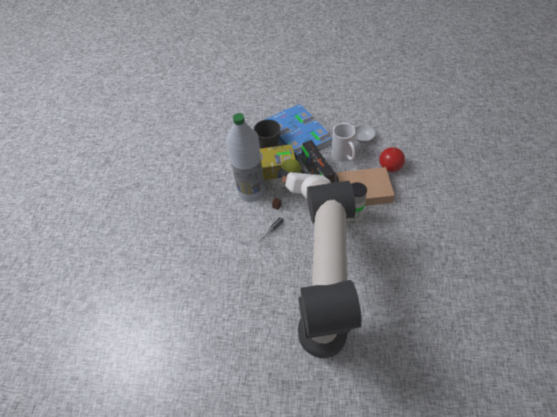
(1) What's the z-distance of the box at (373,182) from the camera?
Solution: 1.29 metres
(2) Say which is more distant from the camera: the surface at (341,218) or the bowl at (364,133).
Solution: the bowl at (364,133)
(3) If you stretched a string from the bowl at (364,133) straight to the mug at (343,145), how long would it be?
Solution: 0.17 metres
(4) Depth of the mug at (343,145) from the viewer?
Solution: 1.34 metres
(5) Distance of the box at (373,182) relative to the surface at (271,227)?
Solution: 0.34 metres
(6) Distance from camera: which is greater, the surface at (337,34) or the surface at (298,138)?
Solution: the surface at (337,34)
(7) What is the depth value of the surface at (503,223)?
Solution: 1.22 metres
